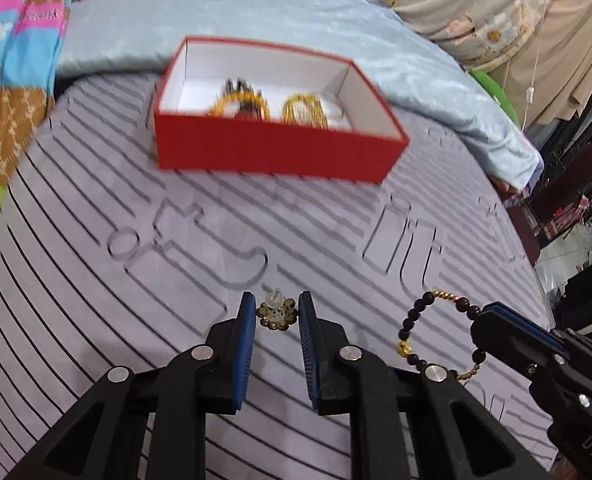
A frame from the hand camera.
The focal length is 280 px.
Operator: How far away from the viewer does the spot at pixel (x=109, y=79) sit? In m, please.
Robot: 0.269 metres
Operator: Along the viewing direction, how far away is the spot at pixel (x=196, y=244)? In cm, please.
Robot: 20.0 centimetres
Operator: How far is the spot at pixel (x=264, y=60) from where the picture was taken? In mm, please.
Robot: 311 millimetres
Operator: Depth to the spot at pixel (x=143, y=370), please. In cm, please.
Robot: 14.5 centimetres
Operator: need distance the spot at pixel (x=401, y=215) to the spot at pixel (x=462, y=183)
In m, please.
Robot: 0.163 metres
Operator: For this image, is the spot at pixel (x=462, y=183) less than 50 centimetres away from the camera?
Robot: yes
